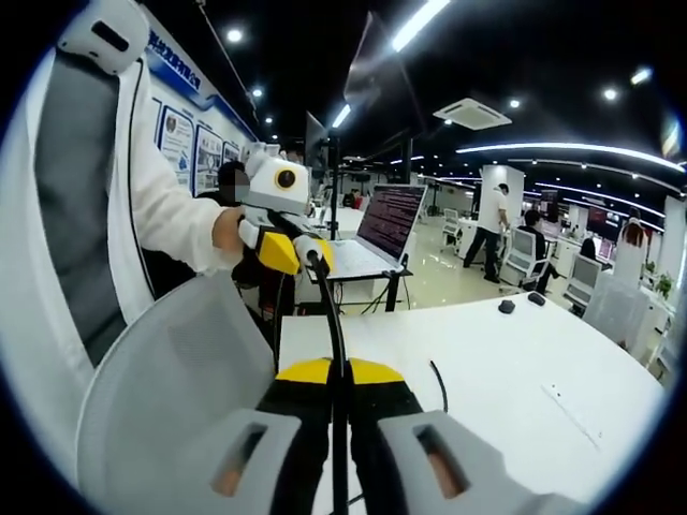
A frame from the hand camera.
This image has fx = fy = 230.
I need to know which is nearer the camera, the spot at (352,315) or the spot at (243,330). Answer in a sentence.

The spot at (243,330) is the nearer one.

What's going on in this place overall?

This looks like a busy open-plan office with a dark ceiling and bright strip lights. In the foreground, a gripper with yellow tips is at a black cable over a white table, while someone in white holds another similar gripper nearby. Other people are standing or sitting among the desks in the background.

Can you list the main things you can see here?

I can see a white table, a black cable, yellow-tipped grippers, an open laptop, mesh chairs, framed wall posters and several people.

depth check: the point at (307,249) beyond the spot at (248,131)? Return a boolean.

false

